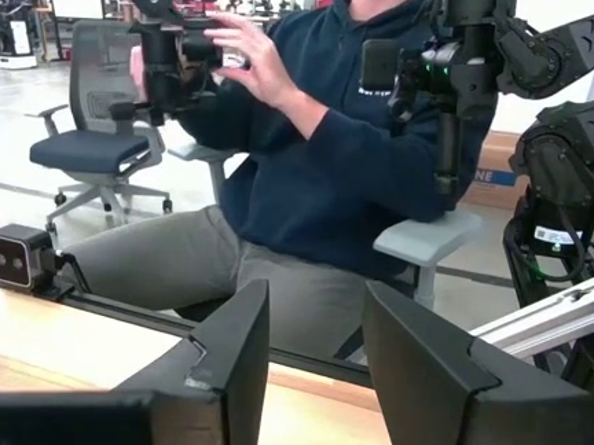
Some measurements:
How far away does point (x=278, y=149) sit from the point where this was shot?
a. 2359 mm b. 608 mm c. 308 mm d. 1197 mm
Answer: b
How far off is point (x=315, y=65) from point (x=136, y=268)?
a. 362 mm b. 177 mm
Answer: a
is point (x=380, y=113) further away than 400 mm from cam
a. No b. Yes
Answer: b
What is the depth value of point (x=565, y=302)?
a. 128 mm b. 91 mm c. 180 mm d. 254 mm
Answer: d
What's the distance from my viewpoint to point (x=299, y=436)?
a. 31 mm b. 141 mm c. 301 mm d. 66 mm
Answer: c
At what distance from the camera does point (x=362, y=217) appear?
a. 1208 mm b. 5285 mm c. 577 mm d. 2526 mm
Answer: c
